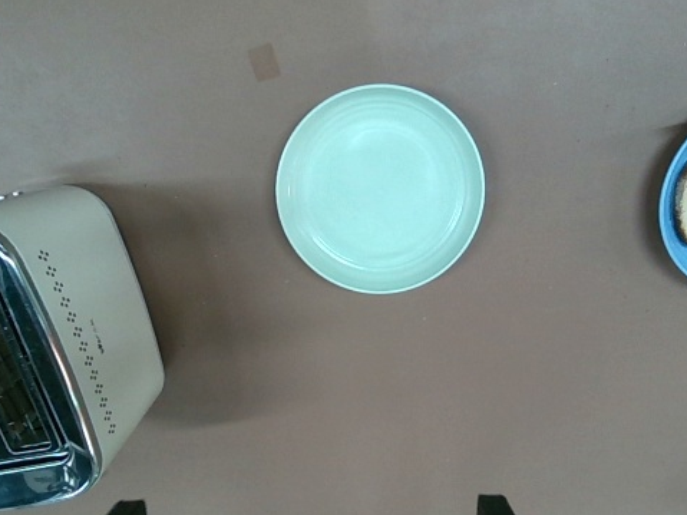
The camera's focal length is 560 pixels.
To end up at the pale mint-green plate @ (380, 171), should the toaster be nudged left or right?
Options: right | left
right

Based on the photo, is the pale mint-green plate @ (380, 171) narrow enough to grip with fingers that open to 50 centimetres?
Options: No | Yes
Yes

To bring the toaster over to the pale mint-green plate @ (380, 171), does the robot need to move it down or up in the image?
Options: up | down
up

